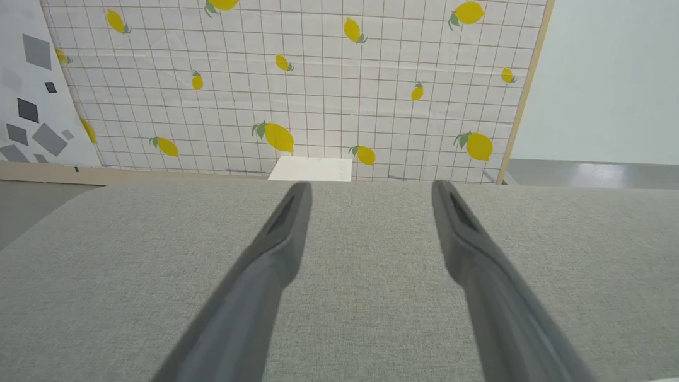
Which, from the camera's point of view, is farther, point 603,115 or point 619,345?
point 603,115

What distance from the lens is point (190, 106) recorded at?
0.860 metres

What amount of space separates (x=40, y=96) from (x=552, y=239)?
48.89 inches

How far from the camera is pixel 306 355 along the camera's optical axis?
21.2 centimetres

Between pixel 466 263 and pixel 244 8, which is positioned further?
pixel 244 8

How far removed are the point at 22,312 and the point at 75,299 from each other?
3.8cm

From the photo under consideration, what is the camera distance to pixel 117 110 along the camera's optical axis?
0.881 meters

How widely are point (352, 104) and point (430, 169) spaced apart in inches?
12.20

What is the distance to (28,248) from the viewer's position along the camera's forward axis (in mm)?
320

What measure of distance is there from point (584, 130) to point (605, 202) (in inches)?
33.30

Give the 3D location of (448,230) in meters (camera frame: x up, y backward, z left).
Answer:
(-0.011, -0.089, -0.032)

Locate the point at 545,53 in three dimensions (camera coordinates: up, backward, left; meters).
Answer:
(0.425, -0.877, -0.635)

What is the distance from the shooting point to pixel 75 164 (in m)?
0.995

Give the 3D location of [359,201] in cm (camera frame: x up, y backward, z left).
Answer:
(-1.1, -37.0, -2.4)

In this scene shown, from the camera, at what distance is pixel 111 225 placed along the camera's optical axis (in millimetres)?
338

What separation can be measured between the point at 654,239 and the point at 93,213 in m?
0.624

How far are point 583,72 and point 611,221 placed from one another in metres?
0.845

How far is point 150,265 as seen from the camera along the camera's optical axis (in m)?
0.284

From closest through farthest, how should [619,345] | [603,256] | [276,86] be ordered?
[619,345] < [603,256] < [276,86]

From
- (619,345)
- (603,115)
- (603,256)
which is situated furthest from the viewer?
(603,115)

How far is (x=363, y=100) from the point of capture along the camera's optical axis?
2.690 ft

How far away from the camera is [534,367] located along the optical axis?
5.4cm
